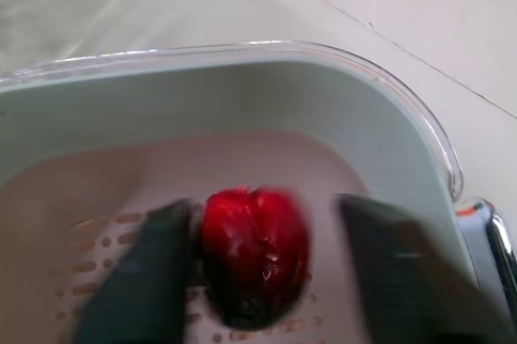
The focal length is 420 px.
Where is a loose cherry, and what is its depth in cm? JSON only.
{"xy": [254, 252], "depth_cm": 8.2}
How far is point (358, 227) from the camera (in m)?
0.082
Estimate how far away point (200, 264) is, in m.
0.087
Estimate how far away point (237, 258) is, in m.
0.082
